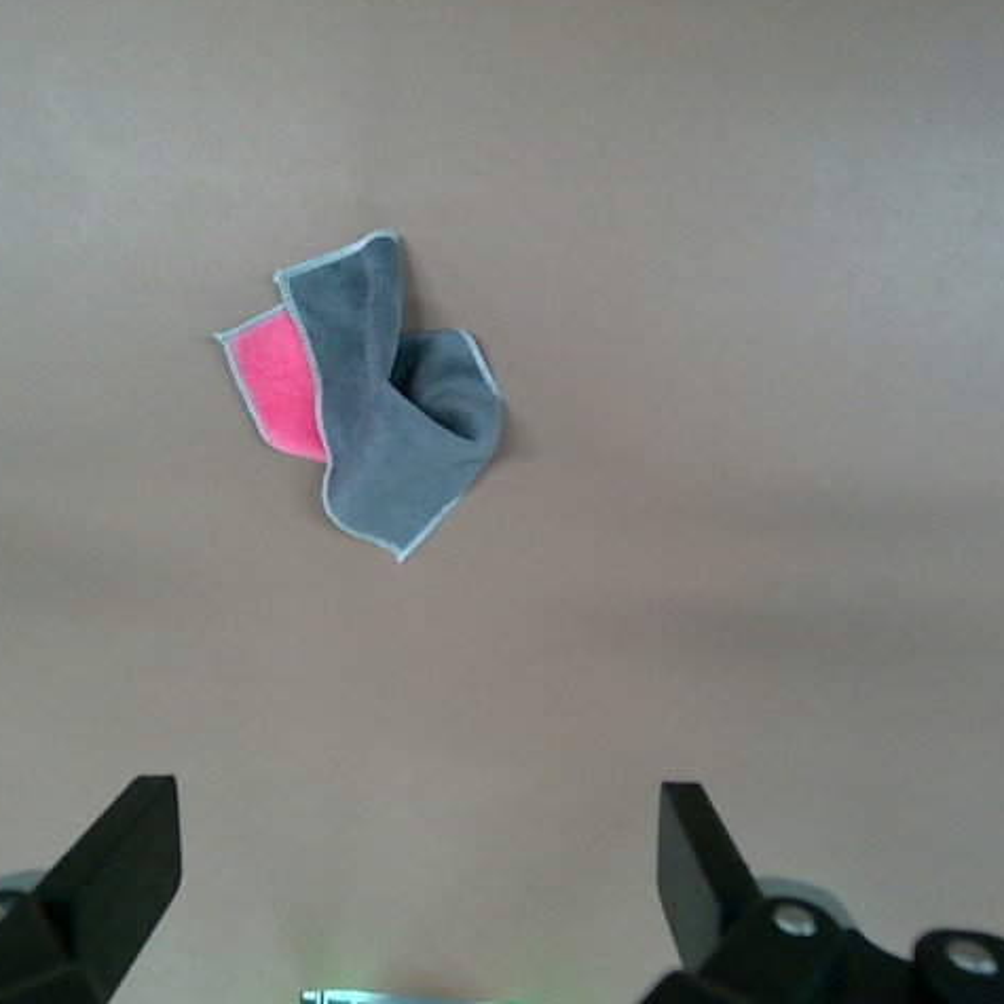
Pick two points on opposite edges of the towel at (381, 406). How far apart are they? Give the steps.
Physical size: about 19.5 cm
Endpoints: (280, 271), (455, 504)
Size in pixels = sqrt((455 - 280)^2 + (504 - 271)^2) = 291 px
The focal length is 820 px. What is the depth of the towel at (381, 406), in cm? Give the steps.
Distance = focal length * physical size / size in pixels = 820 * 19.5 / 291 = 54.9 cm
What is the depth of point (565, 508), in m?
0.578
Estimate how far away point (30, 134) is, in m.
0.522
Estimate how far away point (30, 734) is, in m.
0.627
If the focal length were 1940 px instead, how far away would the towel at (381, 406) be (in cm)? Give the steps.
Distance = focal length * physical size / size in pixels = 1940 * 19.5 / 291 = 130.0 cm
